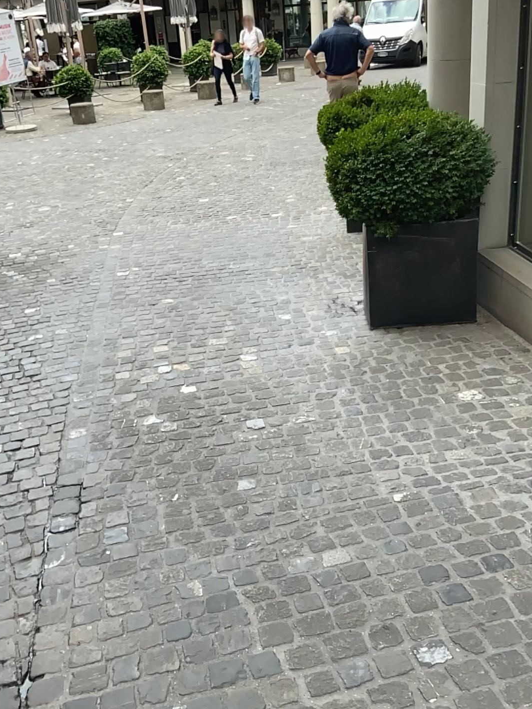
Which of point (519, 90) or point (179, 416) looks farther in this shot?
point (519, 90)

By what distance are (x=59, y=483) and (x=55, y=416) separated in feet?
2.24

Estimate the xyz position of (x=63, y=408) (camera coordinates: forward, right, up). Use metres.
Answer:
(3.94, -1.00, -0.27)

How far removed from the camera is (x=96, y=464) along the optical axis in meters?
3.37

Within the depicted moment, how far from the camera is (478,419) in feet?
11.0

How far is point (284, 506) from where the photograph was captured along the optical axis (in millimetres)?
2905

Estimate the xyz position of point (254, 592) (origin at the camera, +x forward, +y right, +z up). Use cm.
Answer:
(246, -4, -74)

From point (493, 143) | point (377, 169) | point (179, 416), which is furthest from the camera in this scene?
point (493, 143)

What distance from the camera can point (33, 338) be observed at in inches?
194

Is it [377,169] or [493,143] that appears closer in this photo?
[377,169]

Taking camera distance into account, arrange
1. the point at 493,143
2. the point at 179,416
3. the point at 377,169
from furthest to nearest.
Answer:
the point at 493,143, the point at 377,169, the point at 179,416

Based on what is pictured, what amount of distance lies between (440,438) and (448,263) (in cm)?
150

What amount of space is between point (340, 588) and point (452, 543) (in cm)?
42

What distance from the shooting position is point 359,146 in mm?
4368

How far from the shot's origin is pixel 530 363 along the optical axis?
12.8ft

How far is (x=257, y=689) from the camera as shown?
6.78 feet

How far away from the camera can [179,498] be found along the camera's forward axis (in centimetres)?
304

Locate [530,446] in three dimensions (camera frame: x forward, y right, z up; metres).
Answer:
(3.11, 1.04, -0.36)

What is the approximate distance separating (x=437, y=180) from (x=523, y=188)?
0.77 meters

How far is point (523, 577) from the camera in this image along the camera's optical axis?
2365mm

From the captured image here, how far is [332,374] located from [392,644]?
76.7 inches

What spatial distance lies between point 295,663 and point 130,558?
0.79m
